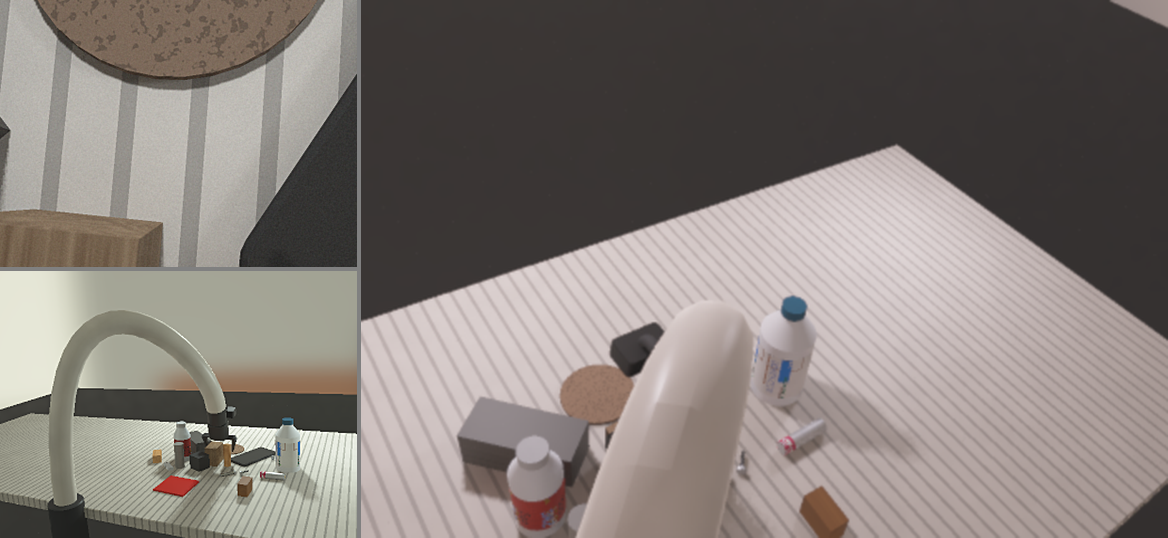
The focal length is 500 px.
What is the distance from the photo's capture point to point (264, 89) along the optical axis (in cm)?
14.0

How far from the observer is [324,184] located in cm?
12.8

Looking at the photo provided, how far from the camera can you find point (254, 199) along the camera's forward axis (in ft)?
0.45

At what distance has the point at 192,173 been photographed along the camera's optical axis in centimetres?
13.8

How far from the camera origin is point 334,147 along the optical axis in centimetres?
12.9

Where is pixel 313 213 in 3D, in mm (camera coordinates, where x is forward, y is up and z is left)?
(127, -20, -34)

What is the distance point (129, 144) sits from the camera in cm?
13.9

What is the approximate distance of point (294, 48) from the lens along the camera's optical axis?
141mm

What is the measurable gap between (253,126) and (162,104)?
26 mm

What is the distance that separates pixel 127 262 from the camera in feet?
0.26

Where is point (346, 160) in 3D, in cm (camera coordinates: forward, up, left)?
(12.8, -0.7, -4.2)

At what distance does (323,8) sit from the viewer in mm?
142

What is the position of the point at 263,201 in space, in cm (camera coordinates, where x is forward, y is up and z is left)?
(13.6, -1.8, -2.3)
